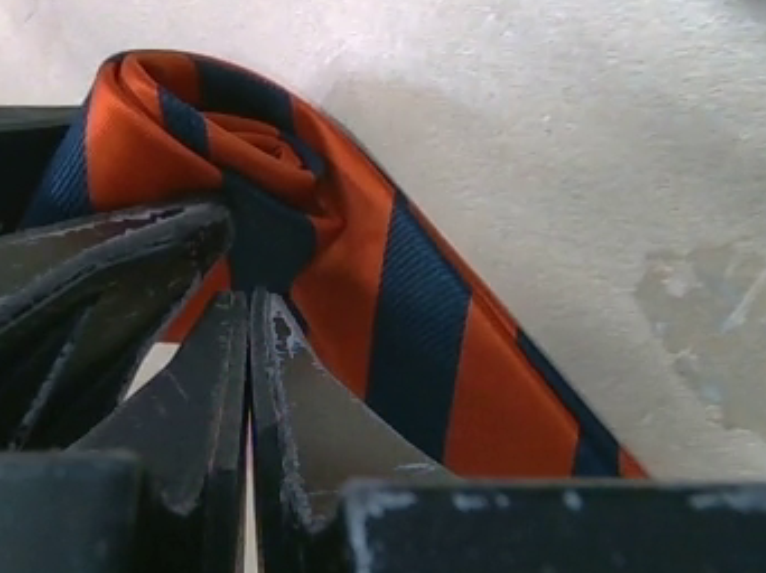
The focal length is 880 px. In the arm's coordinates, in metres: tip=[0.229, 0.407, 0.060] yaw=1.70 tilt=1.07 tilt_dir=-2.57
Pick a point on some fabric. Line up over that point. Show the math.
Fabric: at (397, 314)
Where the gripper would land: (249, 312)
Error right in the image ≈ 0.006 m
Error up in the image ≈ -0.002 m
Image right, in the arm's axes = (cos(yaw), sin(yaw)) = (cos(1.70), sin(1.70)) = (-0.129, 0.992)
Image up, in the arm's axes = (-sin(yaw), cos(yaw)) = (-0.992, -0.129)
Move = error right × image right + error up × image up = 0.006 × (-0.129, 0.992) + (-0.002) × (-0.992, -0.129) = (0.001, 0.006) m
Target = tip + move = (0.229, 0.407) + (0.001, 0.006) = (0.230, 0.413) m
Length of the move = √(0.001² + 0.006²) = 0.006 m
Lined up before moving (within 0.02 m)? 0.006 < 0.02, so yes
